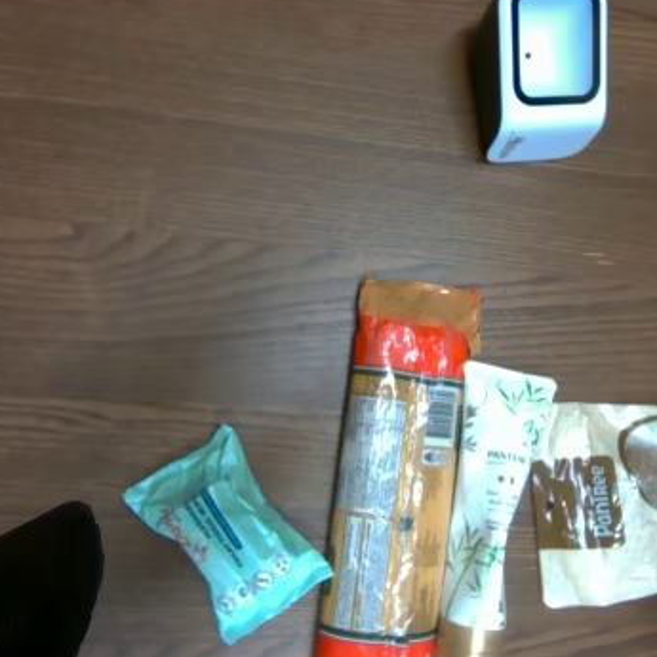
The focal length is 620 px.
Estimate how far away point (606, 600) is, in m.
0.48
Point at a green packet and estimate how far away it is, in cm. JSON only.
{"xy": [200, 505], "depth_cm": 40.4}
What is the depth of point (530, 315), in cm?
51.5
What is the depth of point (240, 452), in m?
0.43
